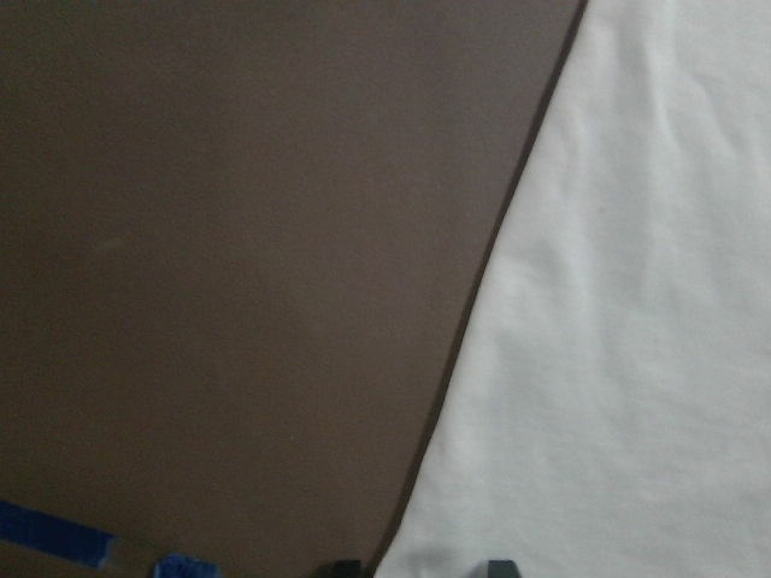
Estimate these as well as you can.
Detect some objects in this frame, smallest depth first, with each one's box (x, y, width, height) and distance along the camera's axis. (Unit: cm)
- blue tape: [0, 501, 113, 67]; 14.5 cm
- white cloth: [376, 0, 395, 578]; 15.8 cm

